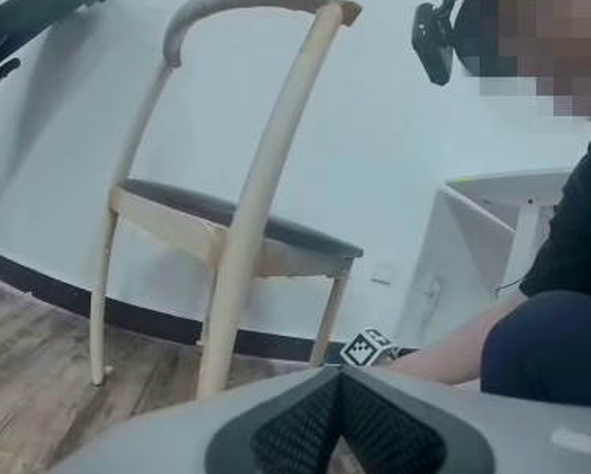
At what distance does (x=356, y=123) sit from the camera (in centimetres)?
72.4

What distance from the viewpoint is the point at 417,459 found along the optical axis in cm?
4.9

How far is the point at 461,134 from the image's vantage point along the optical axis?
803 millimetres

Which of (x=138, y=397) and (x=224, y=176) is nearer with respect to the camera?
(x=138, y=397)

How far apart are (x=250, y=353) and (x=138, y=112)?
0.692 meters

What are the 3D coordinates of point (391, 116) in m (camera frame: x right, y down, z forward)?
(0.322, -0.428, 0.743)

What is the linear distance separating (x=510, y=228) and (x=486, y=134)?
1.605ft

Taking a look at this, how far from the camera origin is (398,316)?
0.807 meters

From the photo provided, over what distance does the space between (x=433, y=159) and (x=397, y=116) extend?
0.694ft

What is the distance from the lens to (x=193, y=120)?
0.639m

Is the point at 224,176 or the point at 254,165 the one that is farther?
the point at 224,176

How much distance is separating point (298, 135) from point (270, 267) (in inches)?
22.28

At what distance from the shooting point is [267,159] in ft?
0.685

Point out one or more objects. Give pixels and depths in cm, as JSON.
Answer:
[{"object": "whole chair", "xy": [242, 225], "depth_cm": 21.1}]

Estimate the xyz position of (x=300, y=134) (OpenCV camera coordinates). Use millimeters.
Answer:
(9, -312, 696)

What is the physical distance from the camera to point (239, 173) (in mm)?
673

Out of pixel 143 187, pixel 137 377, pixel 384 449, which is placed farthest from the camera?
pixel 137 377

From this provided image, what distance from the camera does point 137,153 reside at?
0.614 m
